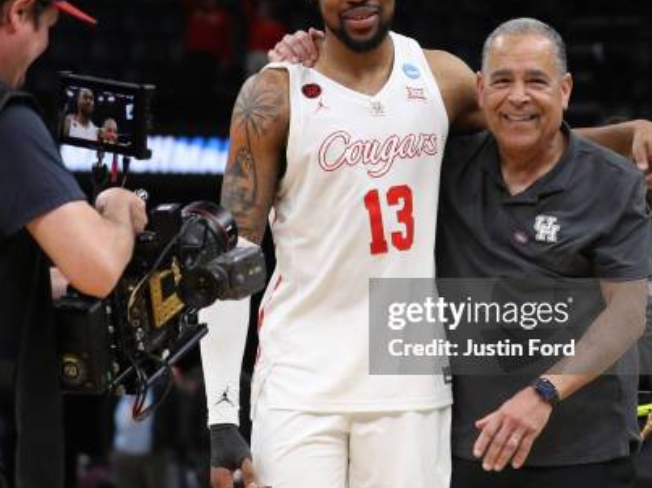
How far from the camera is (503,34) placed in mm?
8039

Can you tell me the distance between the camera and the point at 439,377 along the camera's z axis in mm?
8125

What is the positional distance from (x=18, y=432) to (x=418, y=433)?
6.60ft

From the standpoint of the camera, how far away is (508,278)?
7936 mm

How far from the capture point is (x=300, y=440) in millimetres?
8077

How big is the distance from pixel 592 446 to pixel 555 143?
850mm

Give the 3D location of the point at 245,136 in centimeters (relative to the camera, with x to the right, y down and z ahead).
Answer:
(-22, -30, 829)

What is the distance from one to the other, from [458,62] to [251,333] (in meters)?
16.4

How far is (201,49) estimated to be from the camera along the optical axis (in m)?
27.1

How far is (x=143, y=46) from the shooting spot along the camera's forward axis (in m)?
30.2

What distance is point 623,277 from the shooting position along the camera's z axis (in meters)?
7.80

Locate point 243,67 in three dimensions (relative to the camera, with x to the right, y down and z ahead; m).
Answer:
(-0.75, -1.61, 27.49)

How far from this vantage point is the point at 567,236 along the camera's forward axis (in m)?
7.84

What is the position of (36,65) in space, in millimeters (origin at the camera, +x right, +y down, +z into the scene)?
(-2624, -1620, 27341)

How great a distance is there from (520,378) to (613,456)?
32 cm

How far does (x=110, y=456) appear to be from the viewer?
79.6ft

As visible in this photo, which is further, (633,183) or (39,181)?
(633,183)

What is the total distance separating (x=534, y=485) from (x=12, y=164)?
7.30ft

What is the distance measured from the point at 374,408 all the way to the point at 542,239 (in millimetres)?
645

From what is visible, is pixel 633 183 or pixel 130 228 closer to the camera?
pixel 130 228
